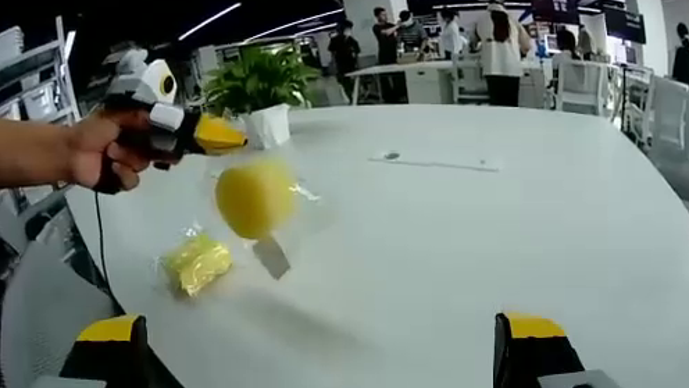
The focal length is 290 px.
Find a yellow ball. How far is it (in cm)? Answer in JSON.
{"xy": [254, 198], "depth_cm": 25.5}
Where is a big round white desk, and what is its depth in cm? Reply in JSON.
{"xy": [459, 280], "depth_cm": 29.4}
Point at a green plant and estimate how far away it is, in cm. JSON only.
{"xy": [259, 78], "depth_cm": 81.3}
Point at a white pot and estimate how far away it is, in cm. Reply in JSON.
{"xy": [272, 125], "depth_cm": 90.7}
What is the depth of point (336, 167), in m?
0.67
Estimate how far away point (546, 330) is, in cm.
6.9
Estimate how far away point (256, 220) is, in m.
0.26
